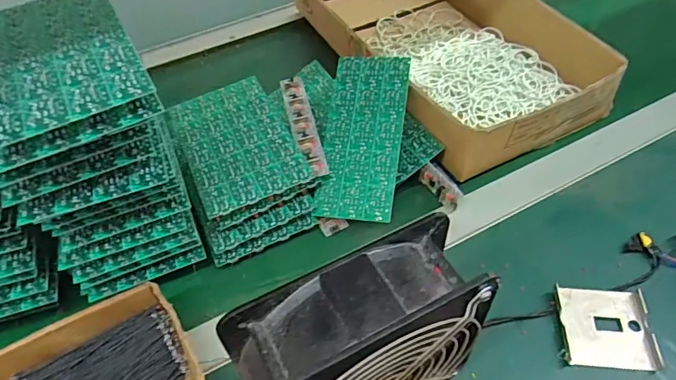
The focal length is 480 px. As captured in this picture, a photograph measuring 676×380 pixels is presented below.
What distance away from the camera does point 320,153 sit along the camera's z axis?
0.488 metres

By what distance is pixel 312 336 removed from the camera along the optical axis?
0.246 meters

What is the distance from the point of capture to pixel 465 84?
0.592 meters

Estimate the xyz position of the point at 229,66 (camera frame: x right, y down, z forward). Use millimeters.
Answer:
(-156, -178, 690)

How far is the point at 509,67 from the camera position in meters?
0.611

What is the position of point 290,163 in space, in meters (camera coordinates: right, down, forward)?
(-0.047, -0.026, 0.466)

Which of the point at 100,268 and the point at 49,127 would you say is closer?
the point at 49,127

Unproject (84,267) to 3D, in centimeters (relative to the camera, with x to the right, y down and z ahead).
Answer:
(-21.4, 6.5, 40.3)

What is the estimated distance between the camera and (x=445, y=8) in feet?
2.474

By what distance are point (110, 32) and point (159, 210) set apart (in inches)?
5.76

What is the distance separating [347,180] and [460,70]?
0.811 ft

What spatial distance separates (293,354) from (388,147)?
0.272 meters

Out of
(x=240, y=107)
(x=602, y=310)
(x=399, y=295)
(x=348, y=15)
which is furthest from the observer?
(x=348, y=15)

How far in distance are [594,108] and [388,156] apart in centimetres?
25.7

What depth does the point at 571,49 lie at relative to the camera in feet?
1.979

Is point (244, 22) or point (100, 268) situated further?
point (244, 22)

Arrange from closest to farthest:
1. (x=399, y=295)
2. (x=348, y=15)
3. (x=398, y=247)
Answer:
1. (x=399, y=295)
2. (x=398, y=247)
3. (x=348, y=15)

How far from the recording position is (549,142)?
540 millimetres

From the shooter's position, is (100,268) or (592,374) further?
(100,268)

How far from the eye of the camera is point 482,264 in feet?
1.424

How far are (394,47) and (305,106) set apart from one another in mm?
203

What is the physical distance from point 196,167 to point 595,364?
1.275 ft

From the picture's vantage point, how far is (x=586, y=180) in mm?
500
